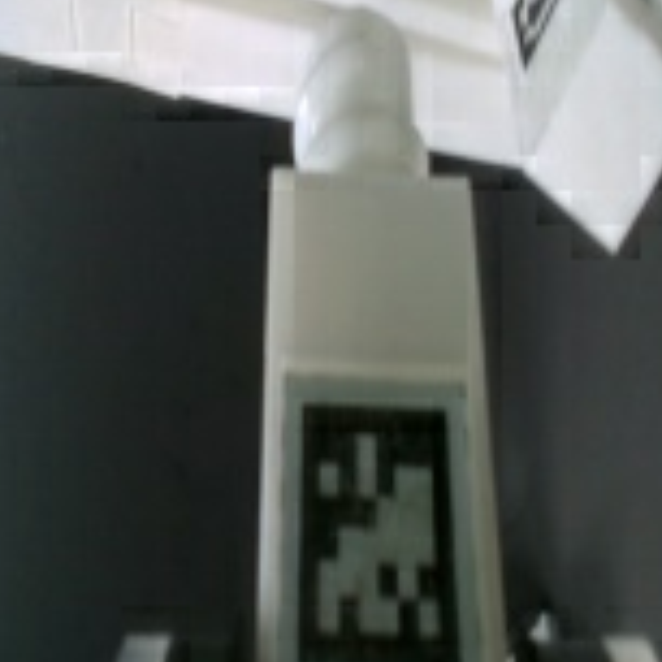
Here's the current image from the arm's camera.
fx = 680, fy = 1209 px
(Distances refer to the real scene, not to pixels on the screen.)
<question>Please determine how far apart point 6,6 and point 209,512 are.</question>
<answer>~19 centimetres</answer>
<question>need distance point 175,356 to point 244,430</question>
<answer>~4 centimetres</answer>
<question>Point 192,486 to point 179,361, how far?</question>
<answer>~5 centimetres</answer>
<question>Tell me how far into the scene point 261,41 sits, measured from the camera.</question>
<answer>~23 centimetres</answer>
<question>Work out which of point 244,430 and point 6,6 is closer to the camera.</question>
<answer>point 6,6</answer>
